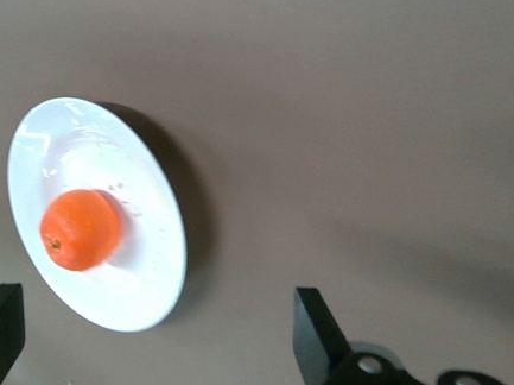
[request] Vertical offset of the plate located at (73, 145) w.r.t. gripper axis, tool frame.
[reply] 1.3 cm up
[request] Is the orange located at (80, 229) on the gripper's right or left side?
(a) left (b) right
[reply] (a) left
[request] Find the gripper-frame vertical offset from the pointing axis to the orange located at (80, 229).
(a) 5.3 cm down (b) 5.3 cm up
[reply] (a) 5.3 cm down
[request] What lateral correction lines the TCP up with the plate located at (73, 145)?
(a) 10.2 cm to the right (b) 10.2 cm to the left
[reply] (b) 10.2 cm to the left
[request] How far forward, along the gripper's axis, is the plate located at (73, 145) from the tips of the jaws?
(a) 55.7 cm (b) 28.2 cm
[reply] (b) 28.2 cm
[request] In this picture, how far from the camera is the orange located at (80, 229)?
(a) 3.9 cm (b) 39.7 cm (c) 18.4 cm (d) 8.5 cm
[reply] (b) 39.7 cm
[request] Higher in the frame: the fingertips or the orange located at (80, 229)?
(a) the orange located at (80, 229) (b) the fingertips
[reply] (a) the orange located at (80, 229)
